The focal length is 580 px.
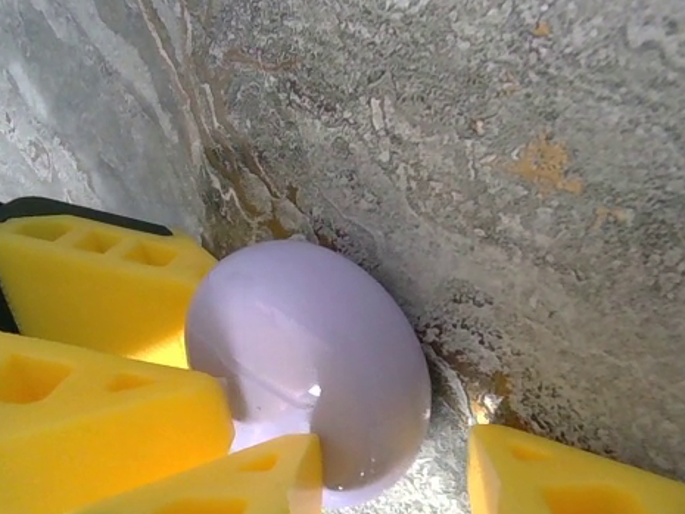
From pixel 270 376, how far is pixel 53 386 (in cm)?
3.3

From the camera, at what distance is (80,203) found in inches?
7.96

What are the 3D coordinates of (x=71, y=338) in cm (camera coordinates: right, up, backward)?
(-5.8, -1.7, -12.9)

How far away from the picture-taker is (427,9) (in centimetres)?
7.8

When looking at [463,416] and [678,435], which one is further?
[463,416]

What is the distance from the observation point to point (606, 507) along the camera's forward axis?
7.0 centimetres

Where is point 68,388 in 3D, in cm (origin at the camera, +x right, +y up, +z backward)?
(-4.0, -1.9, -8.8)

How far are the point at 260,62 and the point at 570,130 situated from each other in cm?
6.3

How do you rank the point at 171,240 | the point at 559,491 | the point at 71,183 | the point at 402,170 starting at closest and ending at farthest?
the point at 559,491, the point at 402,170, the point at 171,240, the point at 71,183

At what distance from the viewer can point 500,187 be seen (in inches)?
3.09

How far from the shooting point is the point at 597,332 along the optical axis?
7.4 centimetres

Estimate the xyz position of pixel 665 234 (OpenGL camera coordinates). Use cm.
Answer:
(3.7, 0.3, -6.4)

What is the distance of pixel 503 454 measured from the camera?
0.08 m

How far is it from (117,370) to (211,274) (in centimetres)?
2.3

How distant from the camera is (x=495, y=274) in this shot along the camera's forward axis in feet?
0.27

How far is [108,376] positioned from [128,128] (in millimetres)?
88

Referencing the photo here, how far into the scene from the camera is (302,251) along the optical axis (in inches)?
3.94

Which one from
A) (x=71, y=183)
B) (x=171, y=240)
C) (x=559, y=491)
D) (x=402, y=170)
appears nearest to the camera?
(x=559, y=491)

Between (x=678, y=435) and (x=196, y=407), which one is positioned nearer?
(x=678, y=435)

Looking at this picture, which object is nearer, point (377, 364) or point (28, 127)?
point (377, 364)

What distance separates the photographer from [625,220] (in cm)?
6.7

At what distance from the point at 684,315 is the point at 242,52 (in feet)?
0.29

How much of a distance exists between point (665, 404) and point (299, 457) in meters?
0.05
